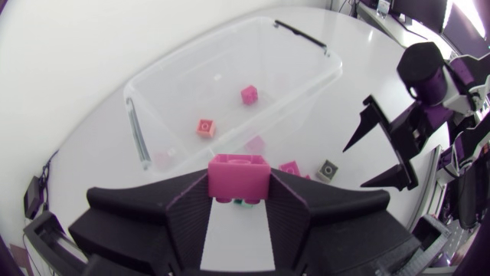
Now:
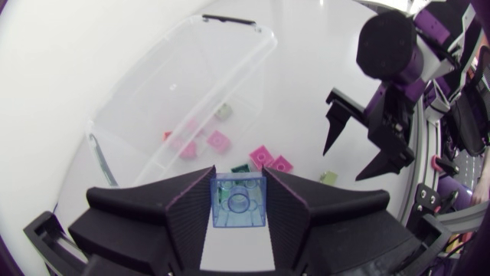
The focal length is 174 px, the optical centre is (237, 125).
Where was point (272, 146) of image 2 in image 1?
[301, 163]
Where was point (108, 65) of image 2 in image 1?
[154, 35]
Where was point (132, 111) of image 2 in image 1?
[177, 89]
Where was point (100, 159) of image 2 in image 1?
[135, 128]
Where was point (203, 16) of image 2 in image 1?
[275, 21]
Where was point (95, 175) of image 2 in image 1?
[109, 138]
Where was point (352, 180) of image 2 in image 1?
hidden
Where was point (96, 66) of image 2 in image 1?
[142, 32]
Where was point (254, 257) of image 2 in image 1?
[253, 264]
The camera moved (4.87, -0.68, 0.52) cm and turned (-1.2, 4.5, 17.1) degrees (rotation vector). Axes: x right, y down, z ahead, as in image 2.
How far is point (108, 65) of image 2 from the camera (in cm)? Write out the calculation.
In image 1: (154, 35)
Lens distortion: too large to triangulate
Estimated depth ≈ 45.6 cm
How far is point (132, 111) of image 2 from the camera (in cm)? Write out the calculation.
In image 1: (177, 89)
Lens distortion: too large to triangulate
Estimated depth ≈ 26.9 cm
